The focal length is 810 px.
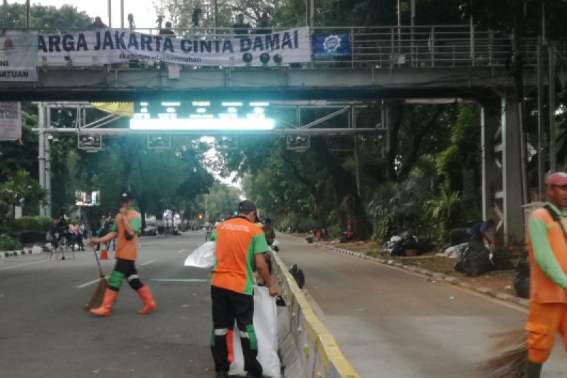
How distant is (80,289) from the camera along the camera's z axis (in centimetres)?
1586

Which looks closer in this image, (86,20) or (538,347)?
(538,347)

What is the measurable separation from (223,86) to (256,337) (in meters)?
14.0

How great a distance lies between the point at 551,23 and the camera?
14096mm

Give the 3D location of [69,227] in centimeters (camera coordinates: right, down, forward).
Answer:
(-903, 162, 3393)

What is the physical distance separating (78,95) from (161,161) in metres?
49.7

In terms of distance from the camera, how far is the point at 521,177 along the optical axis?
21.1 m

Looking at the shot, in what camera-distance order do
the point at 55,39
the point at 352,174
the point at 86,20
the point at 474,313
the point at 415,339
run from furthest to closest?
the point at 86,20 > the point at 352,174 > the point at 55,39 > the point at 474,313 > the point at 415,339

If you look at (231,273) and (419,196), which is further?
(419,196)

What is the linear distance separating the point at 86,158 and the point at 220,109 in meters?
40.5

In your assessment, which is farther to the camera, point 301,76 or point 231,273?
point 301,76

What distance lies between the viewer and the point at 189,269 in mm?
22327

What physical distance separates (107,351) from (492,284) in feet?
32.5

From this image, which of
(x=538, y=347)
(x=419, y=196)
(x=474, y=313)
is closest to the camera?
(x=538, y=347)

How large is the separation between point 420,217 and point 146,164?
137ft

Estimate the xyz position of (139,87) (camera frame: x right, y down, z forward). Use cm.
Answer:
(-365, -258, 2050)

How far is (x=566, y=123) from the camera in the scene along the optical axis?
25.9 m

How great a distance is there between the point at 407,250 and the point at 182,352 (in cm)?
1985

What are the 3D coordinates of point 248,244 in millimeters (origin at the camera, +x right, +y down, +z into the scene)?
(-318, 507, 7345)

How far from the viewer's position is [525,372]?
621 cm

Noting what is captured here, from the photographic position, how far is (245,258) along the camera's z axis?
7293 mm

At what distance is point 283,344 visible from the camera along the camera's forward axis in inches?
343

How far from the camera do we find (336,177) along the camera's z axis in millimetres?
43956
